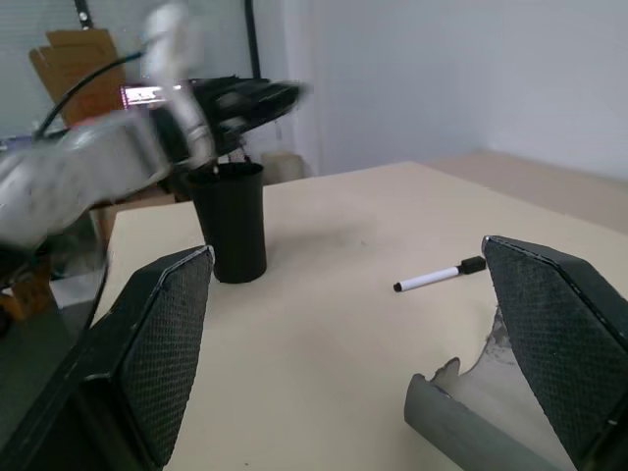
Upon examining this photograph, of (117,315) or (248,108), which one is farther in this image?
(248,108)

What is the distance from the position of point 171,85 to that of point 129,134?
0.05 m

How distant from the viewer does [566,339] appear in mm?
69

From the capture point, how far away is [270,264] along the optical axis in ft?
1.44

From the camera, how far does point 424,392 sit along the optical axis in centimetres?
21.6

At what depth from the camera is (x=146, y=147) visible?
0.30 m

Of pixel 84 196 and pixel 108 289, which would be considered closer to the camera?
pixel 84 196

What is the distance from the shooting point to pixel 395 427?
236mm

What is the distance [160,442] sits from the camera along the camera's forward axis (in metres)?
0.07

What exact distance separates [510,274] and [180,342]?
7.4 cm

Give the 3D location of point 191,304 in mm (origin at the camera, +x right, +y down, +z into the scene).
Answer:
(-25, 15, 84)

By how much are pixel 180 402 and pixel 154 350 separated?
0.053ft

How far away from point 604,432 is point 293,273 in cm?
36.5

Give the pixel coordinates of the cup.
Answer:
(231, 221)

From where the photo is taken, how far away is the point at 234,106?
31.4cm

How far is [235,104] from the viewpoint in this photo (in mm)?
314

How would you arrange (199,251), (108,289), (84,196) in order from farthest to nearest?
(108,289) → (84,196) → (199,251)

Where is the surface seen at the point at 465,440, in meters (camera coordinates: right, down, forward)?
(0.081, 0.106, 0.199)
